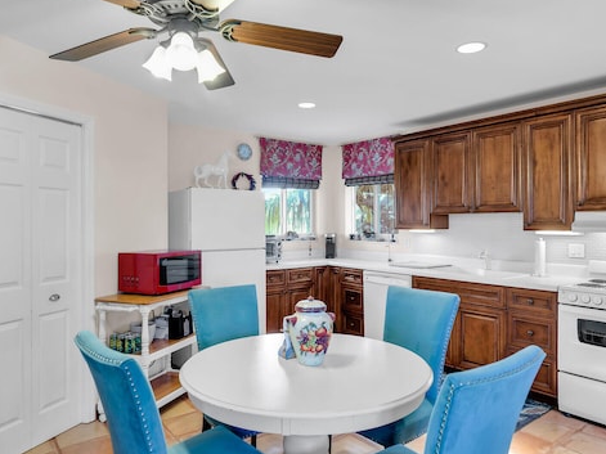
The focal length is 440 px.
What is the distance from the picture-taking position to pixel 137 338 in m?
3.08

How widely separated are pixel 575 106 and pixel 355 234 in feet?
9.59

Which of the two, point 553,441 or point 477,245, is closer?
point 553,441

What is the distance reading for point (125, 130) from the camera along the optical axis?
128 inches

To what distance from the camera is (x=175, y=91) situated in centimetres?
340

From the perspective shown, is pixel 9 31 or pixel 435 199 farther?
pixel 435 199

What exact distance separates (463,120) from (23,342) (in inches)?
156

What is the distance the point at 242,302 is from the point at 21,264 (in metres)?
1.32

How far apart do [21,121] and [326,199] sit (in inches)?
148

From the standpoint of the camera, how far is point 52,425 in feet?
9.30

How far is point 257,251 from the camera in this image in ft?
13.6

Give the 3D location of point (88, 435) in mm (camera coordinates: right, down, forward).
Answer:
(-1364, 1321, 2869)

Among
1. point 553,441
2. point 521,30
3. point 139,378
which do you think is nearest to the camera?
point 139,378

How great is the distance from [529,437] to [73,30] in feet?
11.6

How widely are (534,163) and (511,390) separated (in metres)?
2.72

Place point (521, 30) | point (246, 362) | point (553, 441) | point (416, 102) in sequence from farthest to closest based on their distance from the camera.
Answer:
point (416, 102)
point (553, 441)
point (521, 30)
point (246, 362)

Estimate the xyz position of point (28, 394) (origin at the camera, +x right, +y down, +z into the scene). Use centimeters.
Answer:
(-164, 100, 269)

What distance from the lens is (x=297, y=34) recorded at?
1.64 m

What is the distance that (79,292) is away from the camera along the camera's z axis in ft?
9.76

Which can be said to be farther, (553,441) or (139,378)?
(553,441)

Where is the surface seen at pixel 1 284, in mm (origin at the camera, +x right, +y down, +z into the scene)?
(-1696, 324, 2523)

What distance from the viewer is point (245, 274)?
4026mm

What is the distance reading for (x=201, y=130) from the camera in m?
4.62
